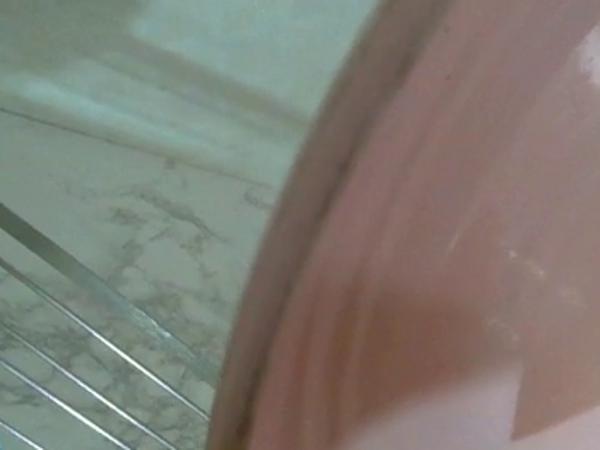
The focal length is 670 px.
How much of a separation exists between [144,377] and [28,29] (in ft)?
0.752

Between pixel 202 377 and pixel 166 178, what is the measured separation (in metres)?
0.173

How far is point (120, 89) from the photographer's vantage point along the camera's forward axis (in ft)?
1.644

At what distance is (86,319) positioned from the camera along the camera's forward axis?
454 mm

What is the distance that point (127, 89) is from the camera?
0.503 meters

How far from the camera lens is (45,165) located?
1.622ft

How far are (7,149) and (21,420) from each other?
0.614ft

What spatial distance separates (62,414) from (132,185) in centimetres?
19.7

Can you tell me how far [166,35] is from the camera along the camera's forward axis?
46.3 cm

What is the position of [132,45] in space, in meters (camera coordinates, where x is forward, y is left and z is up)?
(0.464, 0.108, 0.116)

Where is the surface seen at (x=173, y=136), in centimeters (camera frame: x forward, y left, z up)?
(56.3, 10.0, 7.0)

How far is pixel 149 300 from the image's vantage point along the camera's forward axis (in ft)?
1.635

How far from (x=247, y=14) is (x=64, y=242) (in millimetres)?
195

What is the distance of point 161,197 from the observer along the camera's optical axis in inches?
22.03

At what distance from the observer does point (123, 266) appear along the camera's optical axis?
0.498 metres

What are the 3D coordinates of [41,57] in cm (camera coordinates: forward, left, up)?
(45.7, 16.3, 10.5)

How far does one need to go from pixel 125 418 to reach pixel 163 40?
0.814ft

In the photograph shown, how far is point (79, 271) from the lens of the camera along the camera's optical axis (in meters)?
0.469
